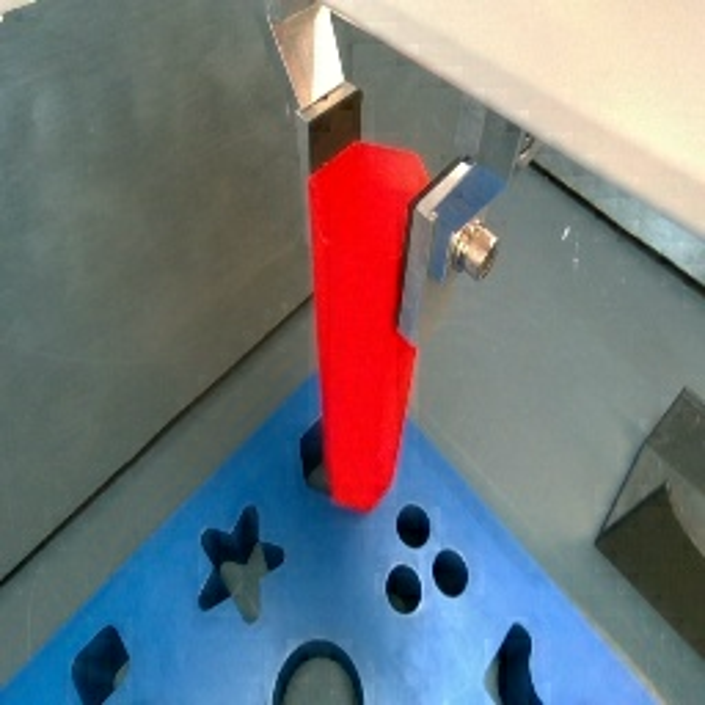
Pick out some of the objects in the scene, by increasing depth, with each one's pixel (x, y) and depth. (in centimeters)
1. dark gray block: [654, 532]; 24.6 cm
2. blue board with holes: [257, 576]; 26.9 cm

